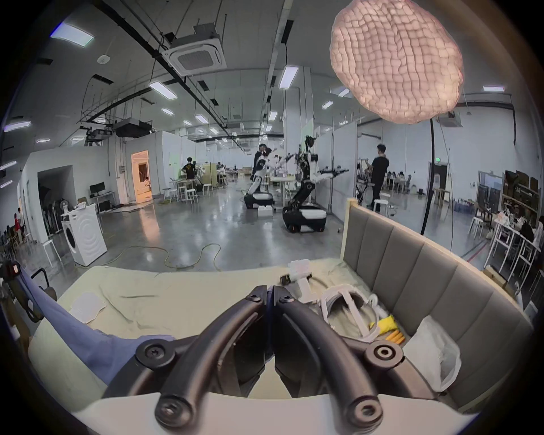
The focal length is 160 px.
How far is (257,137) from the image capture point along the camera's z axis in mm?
6894

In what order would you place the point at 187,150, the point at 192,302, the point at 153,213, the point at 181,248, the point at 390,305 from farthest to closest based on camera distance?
the point at 187,150 → the point at 153,213 → the point at 181,248 → the point at 192,302 → the point at 390,305

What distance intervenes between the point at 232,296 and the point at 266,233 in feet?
6.194

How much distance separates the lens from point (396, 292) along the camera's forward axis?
1.532ft

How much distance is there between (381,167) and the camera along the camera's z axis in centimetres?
311.2

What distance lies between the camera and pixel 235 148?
682.0cm

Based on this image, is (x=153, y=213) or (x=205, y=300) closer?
(x=205, y=300)

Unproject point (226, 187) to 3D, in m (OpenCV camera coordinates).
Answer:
(-2.021, -1.331, 6.839)

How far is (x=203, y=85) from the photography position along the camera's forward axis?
204.94 inches

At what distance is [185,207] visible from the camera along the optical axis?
443.7 centimetres

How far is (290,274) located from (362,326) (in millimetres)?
377

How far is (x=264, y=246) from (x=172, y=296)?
1581 millimetres

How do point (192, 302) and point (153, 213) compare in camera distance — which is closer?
point (192, 302)

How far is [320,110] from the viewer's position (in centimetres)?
651.4

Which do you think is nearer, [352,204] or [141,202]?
[352,204]

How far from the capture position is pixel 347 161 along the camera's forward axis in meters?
2.419

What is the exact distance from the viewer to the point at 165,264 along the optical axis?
1682mm

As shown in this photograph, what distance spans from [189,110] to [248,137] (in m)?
3.188

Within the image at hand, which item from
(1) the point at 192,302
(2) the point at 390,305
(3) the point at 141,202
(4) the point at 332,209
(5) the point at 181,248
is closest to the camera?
(2) the point at 390,305

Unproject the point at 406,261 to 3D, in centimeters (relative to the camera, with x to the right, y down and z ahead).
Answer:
(49.2, 16.2, 44.1)

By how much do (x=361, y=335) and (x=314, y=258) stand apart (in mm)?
1488

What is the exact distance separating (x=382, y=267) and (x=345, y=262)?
0.331m

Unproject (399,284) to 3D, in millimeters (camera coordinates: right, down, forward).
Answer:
(492, 260, 460)
